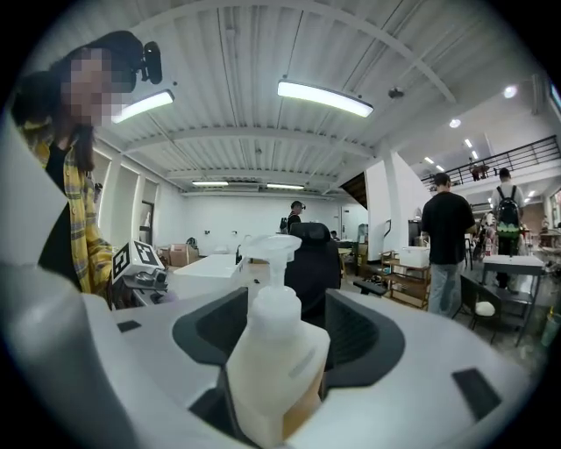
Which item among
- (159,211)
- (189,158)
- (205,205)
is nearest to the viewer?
(189,158)

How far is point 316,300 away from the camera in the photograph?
36.17 inches

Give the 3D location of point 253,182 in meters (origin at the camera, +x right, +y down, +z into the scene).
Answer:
(-1.062, -1.552, 4.616)

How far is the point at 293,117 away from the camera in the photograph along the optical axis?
183.3cm

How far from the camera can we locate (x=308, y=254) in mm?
1004

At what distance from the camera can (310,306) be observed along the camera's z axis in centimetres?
90.1

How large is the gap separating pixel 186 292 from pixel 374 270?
326.0cm

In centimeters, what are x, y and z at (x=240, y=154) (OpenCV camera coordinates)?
(-103.9, -173.6, 293.9)

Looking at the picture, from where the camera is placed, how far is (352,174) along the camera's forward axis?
3319 millimetres

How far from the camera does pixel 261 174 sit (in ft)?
12.49

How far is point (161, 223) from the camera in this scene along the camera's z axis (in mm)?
3630

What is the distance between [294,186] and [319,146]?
1.93 m

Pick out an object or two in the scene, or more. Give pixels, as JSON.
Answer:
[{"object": "dispenser", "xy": [262, 369]}]

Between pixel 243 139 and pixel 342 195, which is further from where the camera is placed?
pixel 342 195

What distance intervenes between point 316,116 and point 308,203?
376.6cm

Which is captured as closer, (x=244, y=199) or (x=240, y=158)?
(x=240, y=158)

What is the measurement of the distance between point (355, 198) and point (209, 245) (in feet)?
19.43

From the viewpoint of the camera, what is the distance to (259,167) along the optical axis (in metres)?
3.60
